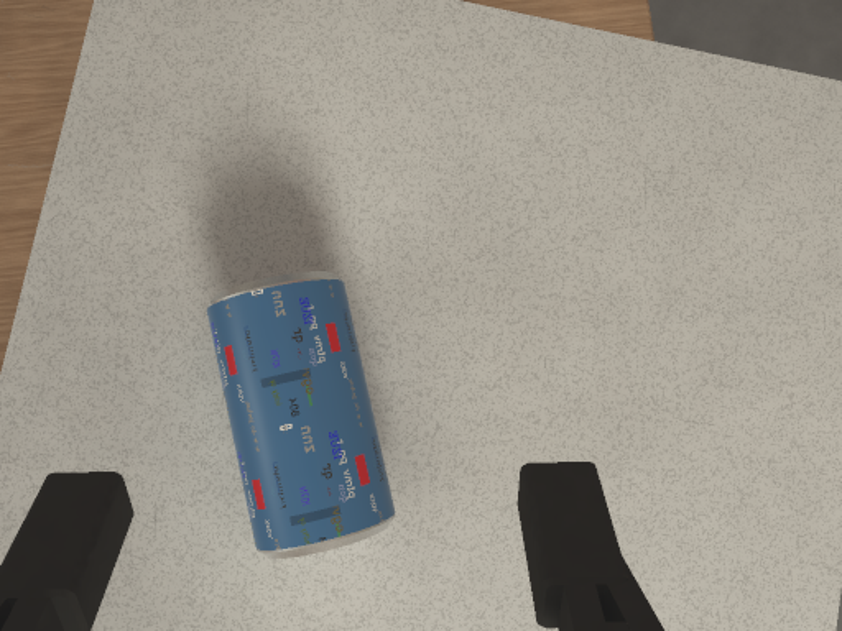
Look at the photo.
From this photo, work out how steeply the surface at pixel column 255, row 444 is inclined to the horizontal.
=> 38 degrees
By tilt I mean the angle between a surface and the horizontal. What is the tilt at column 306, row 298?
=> 29 degrees
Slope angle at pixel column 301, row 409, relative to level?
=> 6 degrees
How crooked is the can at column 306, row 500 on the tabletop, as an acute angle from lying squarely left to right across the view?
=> 77 degrees
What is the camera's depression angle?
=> 83 degrees
